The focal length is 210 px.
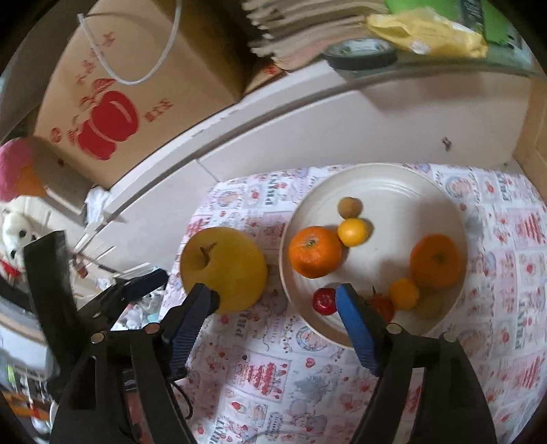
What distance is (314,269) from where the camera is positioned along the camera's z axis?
18.8 centimetres

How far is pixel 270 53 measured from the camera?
0.226 m

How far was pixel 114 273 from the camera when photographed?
78.5cm

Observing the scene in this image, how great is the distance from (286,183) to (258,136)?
8.5 centimetres

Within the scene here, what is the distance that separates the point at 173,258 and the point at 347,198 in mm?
557

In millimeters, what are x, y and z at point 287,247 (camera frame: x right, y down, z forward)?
(15, 18, 223)

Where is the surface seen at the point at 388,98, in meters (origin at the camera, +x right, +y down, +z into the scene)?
(0.173, -0.199, 0.233)

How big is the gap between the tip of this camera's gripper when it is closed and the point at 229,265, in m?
0.065

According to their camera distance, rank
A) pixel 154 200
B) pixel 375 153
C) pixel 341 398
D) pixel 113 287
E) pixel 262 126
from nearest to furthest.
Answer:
pixel 341 398, pixel 113 287, pixel 262 126, pixel 375 153, pixel 154 200

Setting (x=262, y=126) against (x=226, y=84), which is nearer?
(x=226, y=84)

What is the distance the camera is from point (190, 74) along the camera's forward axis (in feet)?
0.659

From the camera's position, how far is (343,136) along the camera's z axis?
29.8 centimetres

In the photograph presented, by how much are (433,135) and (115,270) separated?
1.208 m

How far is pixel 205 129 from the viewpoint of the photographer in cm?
26.0

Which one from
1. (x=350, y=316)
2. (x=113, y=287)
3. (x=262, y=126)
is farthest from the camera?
(x=262, y=126)

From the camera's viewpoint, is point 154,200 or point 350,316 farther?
point 154,200

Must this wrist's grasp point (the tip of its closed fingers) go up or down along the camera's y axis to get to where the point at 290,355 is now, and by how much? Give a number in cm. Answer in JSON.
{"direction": "down", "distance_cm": 9.2}

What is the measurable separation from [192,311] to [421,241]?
0.183 metres

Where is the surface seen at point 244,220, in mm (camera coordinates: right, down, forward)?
(-41, -14, 292)

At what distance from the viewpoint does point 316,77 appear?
21.1cm

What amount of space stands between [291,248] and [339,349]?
0.370 ft

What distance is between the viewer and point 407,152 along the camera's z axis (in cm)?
32.6

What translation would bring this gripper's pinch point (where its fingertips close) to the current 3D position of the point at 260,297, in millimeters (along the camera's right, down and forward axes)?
(-16, 40, 101)

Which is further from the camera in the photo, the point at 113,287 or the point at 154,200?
the point at 154,200

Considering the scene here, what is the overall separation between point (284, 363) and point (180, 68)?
369 mm

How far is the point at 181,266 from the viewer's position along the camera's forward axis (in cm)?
20.0

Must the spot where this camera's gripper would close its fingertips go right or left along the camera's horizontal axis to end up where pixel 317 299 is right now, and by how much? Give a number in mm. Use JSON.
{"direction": "right", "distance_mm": 40}
